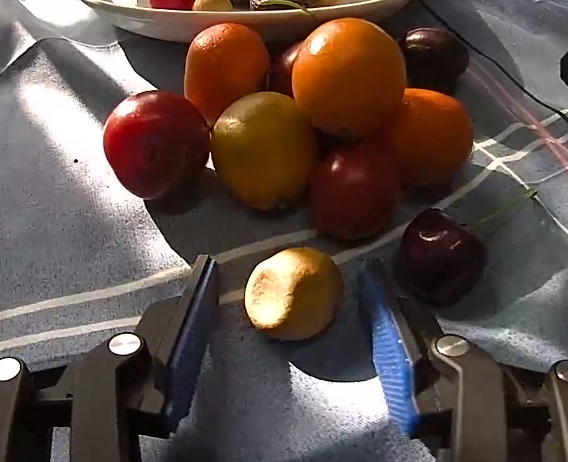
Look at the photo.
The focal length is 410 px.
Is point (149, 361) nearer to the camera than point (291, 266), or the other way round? point (149, 361)
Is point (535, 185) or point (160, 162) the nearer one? point (160, 162)
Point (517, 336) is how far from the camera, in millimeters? 97 millimetres
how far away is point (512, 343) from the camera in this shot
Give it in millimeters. 96 millimetres
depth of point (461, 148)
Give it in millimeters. 136 millimetres
